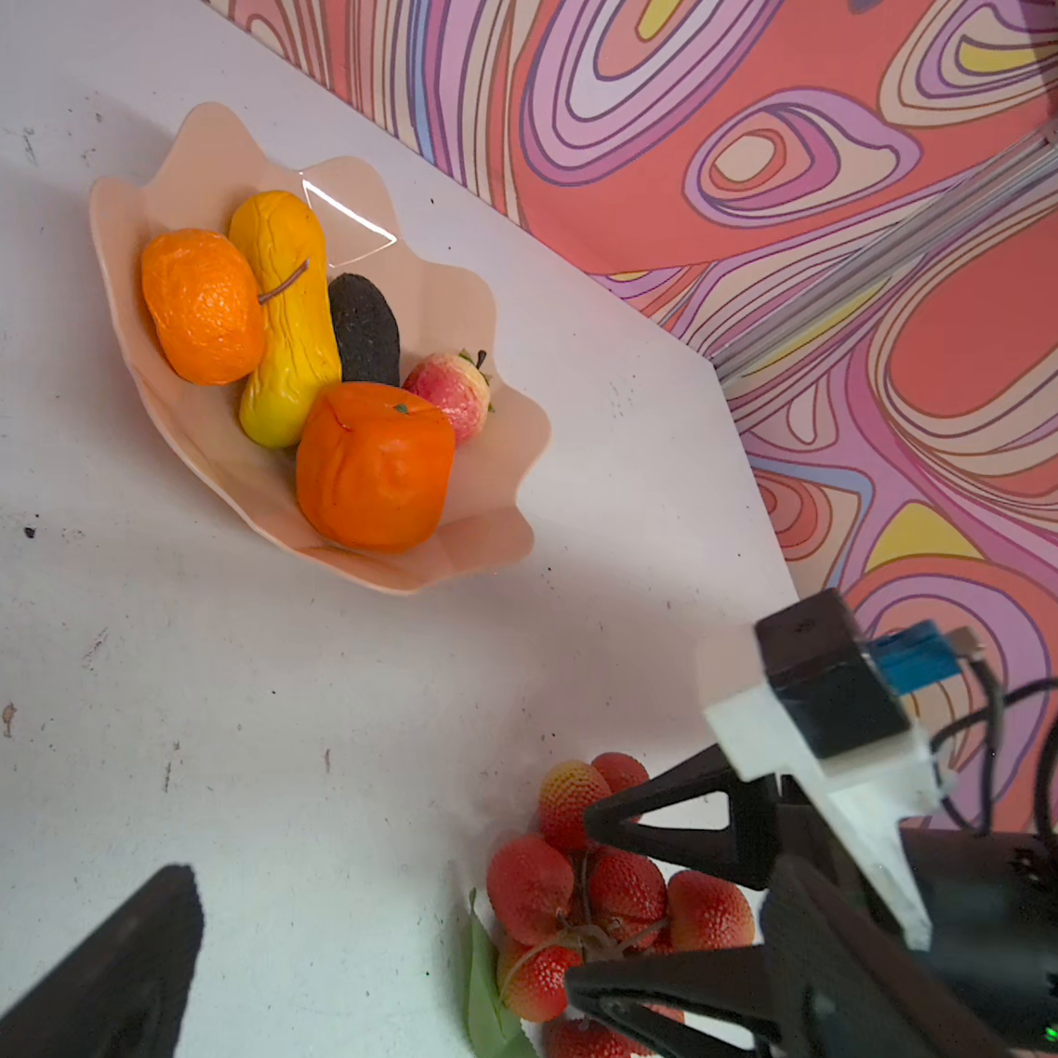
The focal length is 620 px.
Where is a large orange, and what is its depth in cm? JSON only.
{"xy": [198, 281], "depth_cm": 25.5}
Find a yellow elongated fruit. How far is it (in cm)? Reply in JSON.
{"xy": [278, 234], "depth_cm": 30.2}
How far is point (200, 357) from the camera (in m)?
0.261
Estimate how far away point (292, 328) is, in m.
0.297
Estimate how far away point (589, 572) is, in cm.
48.6
